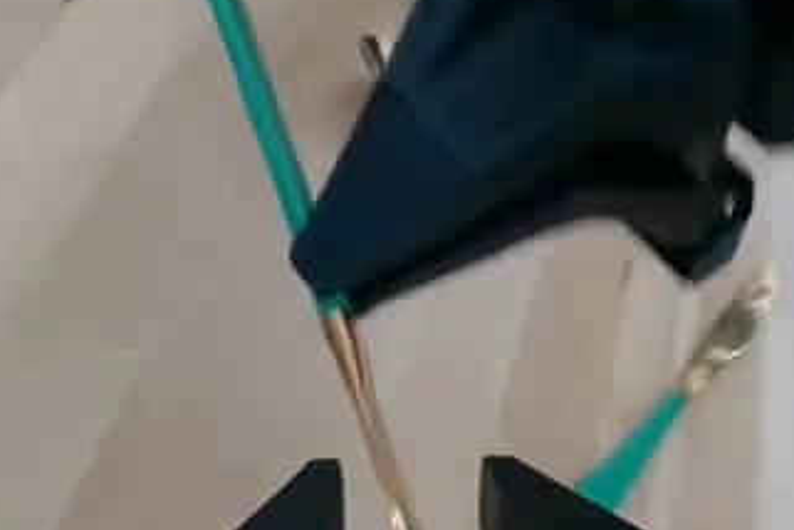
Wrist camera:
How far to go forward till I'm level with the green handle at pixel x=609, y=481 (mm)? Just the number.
212
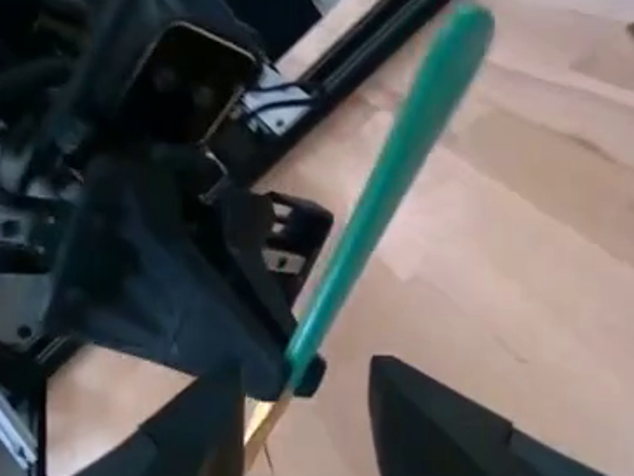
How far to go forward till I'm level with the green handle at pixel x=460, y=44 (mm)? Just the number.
32
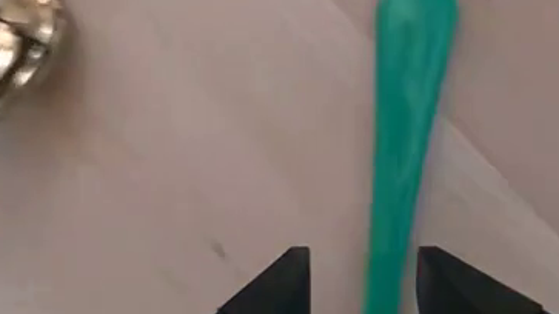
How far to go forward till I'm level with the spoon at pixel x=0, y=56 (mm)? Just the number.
64
